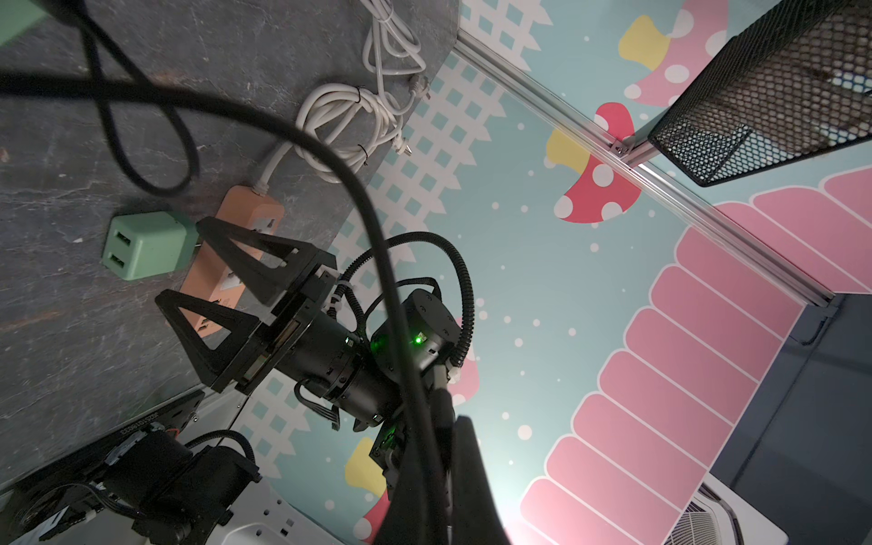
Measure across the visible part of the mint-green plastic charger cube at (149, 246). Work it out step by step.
Actual size ~ 4.8 cm
Edge pixels: (145, 213), (153, 275)
Size in the image = sqrt((153 - 145)**2 + (275 - 213)**2) = 63 px
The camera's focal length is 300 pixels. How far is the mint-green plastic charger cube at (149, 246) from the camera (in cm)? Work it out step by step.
Distance = focal length * actual size / size in the image = 300 * 4.8 / 63 = 22.9 cm
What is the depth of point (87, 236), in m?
0.200
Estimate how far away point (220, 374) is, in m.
0.239
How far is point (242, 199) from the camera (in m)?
0.292
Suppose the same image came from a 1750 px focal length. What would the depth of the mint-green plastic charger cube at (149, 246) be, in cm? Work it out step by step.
Distance = focal length * actual size / size in the image = 1750 * 4.8 / 63 = 133.3 cm
